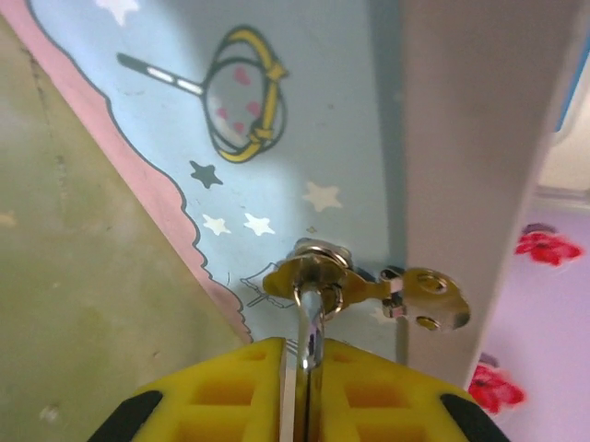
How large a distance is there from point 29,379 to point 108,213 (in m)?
0.03

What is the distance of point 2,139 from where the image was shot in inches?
2.23

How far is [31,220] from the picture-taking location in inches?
2.44

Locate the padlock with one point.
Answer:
(309, 318)

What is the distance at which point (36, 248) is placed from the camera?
0.06 metres

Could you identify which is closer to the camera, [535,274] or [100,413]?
[100,413]

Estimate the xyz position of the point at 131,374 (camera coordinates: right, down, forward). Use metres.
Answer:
(-0.040, 0.037, 0.087)

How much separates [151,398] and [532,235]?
0.77 meters

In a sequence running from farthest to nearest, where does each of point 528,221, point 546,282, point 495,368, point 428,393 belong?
point 528,221 → point 546,282 → point 495,368 → point 428,393

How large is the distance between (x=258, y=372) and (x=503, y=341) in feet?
2.09

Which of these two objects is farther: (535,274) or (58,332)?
(535,274)

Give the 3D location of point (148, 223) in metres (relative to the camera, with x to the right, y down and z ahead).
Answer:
(-0.035, 0.001, 0.086)

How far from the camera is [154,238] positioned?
0.09 m

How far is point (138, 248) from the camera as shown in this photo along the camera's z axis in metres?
0.08

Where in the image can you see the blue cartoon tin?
[277,110]

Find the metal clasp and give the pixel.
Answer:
(318,272)

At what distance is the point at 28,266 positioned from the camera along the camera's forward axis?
6.3cm

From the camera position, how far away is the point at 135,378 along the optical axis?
89 millimetres

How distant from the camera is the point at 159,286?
0.302ft

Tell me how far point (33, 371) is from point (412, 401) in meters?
0.07
